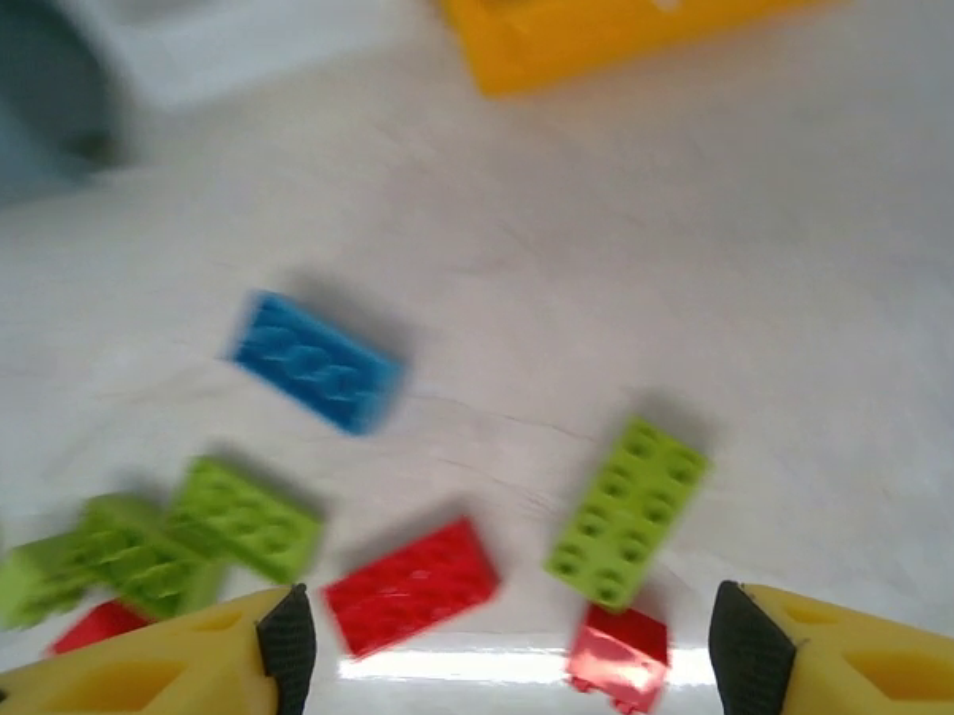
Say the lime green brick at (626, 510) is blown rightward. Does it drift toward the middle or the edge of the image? The edge.
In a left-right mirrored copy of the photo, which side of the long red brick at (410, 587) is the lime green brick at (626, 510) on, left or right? Left.
